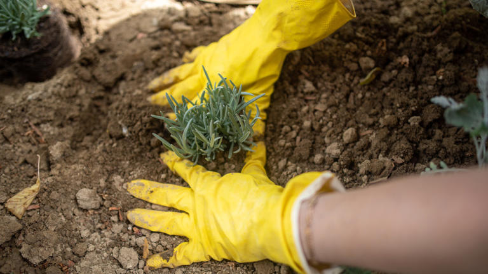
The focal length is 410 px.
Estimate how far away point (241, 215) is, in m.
0.406
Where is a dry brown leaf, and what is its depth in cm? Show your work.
Position in the image: (23, 198)
Edge pixels: (12, 213), (40, 156)
Apparent span = √((40 - 12)² + (213 - 156)²) = 64 px
Actual span ≈ 7.4 cm
Distance = focal length × actual span / apparent span = 410 × 7.4 / 64 = 47.4 cm
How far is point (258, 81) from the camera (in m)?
0.525
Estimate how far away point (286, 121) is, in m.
0.532
